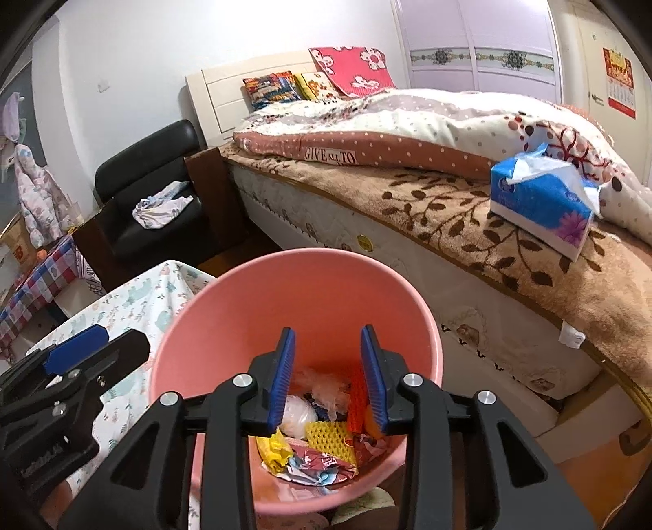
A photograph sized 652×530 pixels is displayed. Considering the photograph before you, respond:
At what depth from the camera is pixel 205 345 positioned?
223 millimetres

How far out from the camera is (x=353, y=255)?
0.727 ft

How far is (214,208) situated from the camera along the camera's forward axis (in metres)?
1.158

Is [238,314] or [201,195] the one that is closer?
[238,314]

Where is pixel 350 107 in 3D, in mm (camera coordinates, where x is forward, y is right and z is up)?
(632, 68, 478)

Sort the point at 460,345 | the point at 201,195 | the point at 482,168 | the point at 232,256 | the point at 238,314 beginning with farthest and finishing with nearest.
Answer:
the point at 232,256
the point at 201,195
the point at 460,345
the point at 482,168
the point at 238,314

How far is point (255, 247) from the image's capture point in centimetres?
128.4

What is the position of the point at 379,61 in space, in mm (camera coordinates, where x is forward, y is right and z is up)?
(1784, 513, 2015)

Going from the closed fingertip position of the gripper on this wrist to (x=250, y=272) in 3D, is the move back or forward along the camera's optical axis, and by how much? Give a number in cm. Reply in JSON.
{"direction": "forward", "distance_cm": 11.7}

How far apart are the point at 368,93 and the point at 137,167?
1734mm

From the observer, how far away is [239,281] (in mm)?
244

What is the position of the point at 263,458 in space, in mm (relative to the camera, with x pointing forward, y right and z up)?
(201, -66, -198)

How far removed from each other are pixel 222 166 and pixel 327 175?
0.848m

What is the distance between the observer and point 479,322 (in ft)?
1.011

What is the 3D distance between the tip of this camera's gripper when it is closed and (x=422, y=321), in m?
0.070

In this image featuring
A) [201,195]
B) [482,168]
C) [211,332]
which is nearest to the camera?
[211,332]

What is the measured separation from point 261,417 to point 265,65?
207.6 cm

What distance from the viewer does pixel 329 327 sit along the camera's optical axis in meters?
0.278

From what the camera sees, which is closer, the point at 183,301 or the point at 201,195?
the point at 183,301

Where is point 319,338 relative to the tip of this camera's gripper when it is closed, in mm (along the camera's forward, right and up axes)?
(164, -10, -47)

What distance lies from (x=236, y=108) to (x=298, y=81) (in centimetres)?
51.4

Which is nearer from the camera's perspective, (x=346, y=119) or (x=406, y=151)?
(x=406, y=151)

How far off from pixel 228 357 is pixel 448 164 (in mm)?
406

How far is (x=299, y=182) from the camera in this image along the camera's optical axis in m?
0.561

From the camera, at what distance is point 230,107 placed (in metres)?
1.398

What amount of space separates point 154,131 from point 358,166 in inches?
67.40

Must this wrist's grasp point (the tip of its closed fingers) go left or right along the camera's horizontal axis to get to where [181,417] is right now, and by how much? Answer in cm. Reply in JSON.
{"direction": "left", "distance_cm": 4.5}
